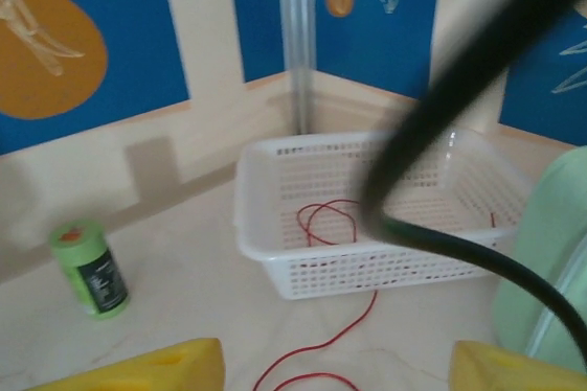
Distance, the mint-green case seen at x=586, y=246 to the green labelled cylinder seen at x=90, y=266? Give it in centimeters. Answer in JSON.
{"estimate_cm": 44.1}
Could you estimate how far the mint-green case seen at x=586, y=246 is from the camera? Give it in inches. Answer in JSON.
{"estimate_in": 10.4}
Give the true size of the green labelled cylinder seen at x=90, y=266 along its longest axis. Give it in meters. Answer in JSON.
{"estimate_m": 0.113}
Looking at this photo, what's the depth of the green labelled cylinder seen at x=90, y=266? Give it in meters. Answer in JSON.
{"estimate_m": 0.418}
